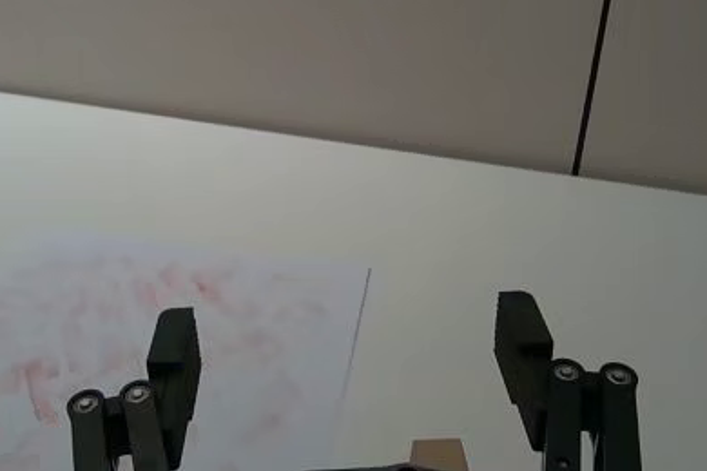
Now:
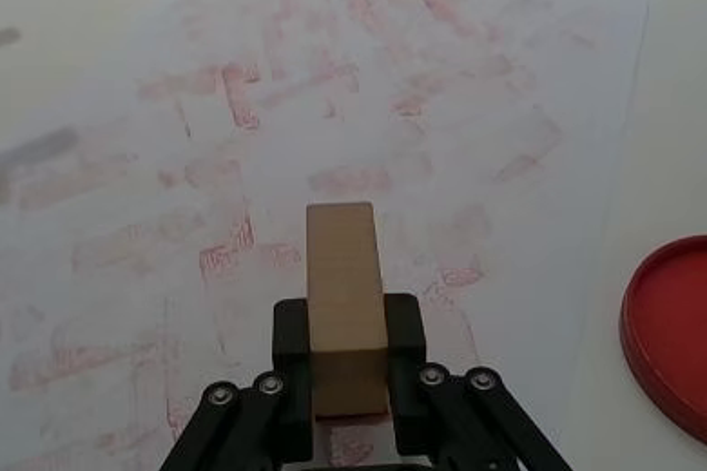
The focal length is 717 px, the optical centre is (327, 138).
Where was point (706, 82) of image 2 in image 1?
[406, 335]
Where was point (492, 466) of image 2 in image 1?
on the gripper
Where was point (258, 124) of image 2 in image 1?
[55, 416]
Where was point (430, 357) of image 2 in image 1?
out of view
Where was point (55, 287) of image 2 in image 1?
out of view
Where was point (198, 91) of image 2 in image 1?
[4, 391]
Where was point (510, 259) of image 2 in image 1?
out of view
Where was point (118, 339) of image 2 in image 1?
out of view
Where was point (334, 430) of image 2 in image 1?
out of view
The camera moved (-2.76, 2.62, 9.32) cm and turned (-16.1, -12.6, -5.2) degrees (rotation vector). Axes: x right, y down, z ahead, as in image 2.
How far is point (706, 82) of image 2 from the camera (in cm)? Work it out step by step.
In image 1: (406, 335)
Lens distortion: small
With the camera's turn undone = (406, 335) rotated by (16.1, 12.6, 5.2) degrees = (557, 146)
Disparity in x = 557 - 706 = -149 px
Pixels from centre = 557 - 327 = 230 px
Depth = (focal length · move right - pixels from centre · move ahead) / disparity = (717 · (-2.76) - 230 · 9.32) / (-149) = (-1978.92 - 2143.6) / (-149) = -4122.52 / (-149) = 27.7 cm
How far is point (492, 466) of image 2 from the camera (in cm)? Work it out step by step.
In image 1: it moves with the camera, so can't triangulate
Depth by eye ≈ 12.3 cm
